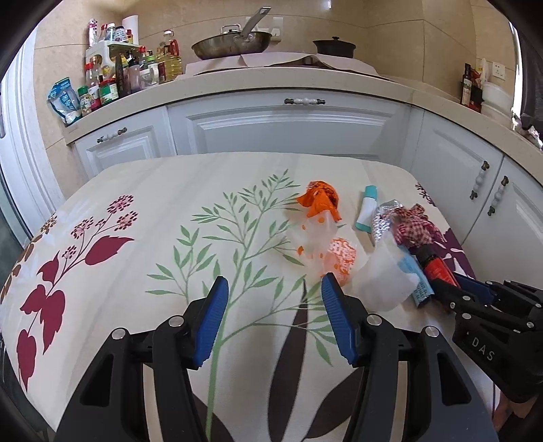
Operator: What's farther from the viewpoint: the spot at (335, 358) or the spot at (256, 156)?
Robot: the spot at (256, 156)
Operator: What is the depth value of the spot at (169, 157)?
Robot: about 40.5 centimeters
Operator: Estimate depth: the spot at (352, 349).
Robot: about 6.6 centimeters
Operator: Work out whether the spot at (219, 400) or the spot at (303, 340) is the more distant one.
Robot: the spot at (303, 340)
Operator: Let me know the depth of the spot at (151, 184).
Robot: about 31.5 centimeters
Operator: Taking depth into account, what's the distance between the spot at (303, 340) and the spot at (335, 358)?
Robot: about 2.7 centimeters
